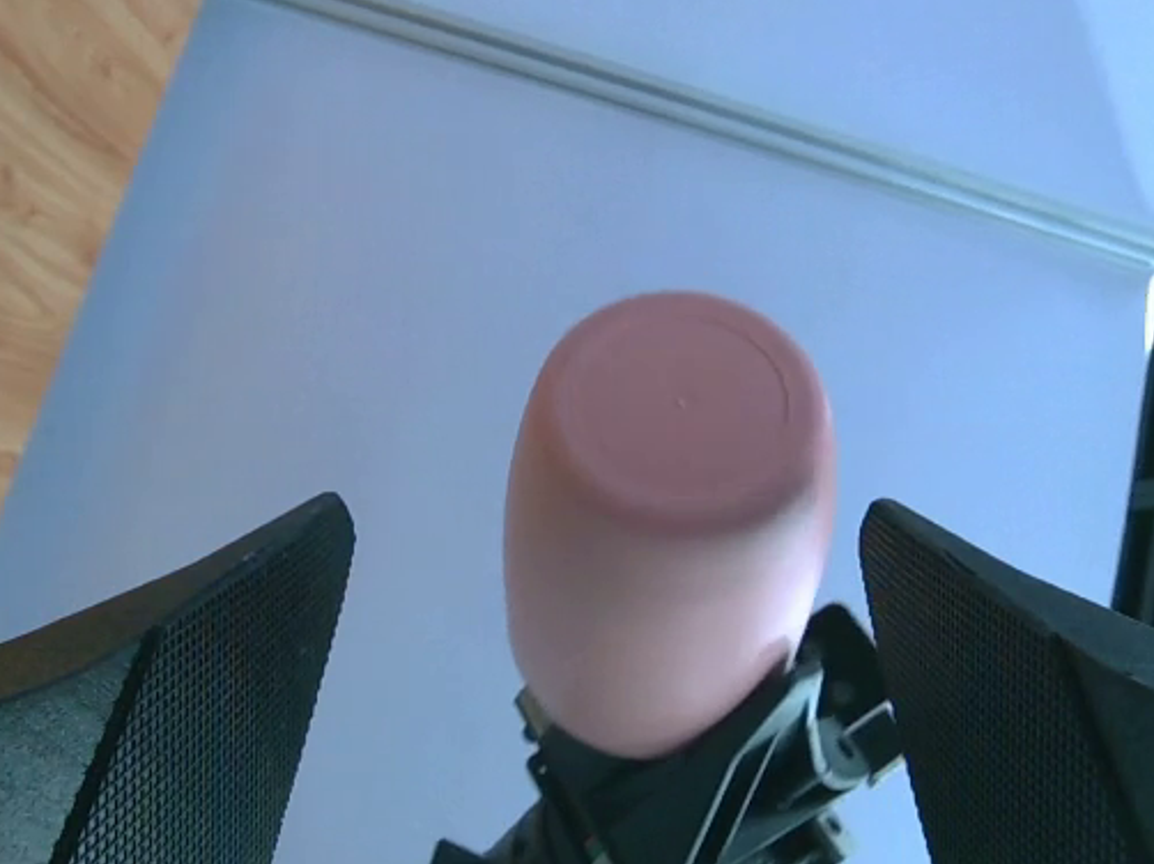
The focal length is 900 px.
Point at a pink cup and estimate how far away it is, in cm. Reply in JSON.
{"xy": [672, 488], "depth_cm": 15.1}
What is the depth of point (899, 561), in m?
0.129
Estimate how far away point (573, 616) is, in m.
0.178
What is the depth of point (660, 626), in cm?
17.0
